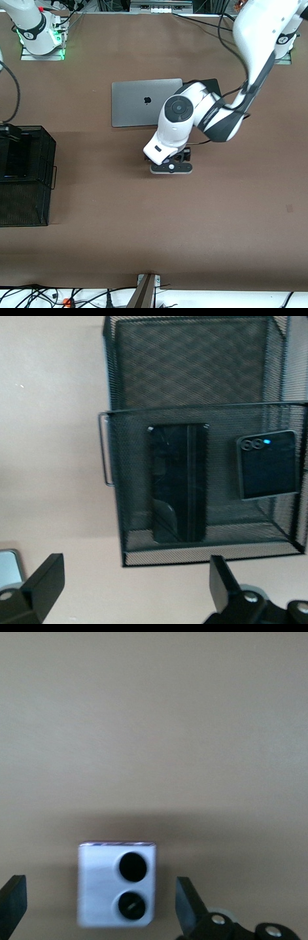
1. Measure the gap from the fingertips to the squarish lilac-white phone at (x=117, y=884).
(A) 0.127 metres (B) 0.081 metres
(B) 0.081 metres
